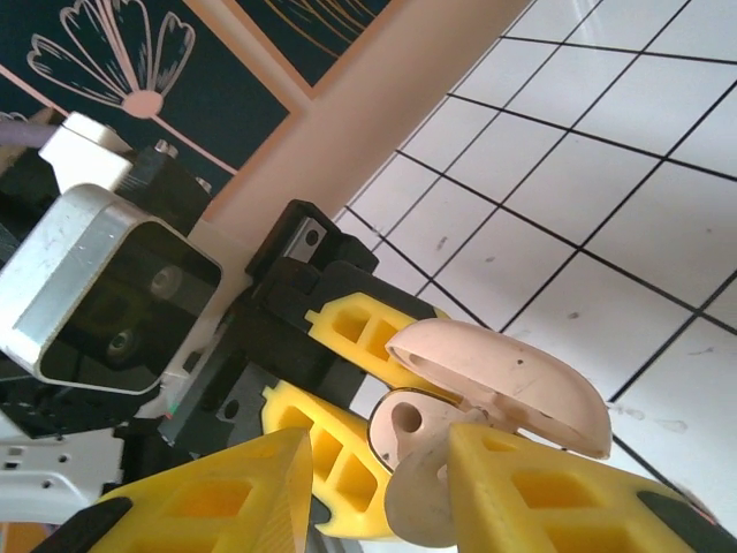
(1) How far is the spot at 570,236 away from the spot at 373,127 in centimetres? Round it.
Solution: Approx. 37 cm.
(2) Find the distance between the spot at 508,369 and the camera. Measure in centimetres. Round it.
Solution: Approx. 10 cm.
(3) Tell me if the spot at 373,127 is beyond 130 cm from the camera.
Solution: Nope.
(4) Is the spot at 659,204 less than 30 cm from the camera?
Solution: Nope.
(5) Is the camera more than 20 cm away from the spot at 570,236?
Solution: Yep.
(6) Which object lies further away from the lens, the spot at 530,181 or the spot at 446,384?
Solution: The spot at 530,181.
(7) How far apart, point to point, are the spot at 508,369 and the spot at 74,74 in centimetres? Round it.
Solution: Approx. 56 cm.
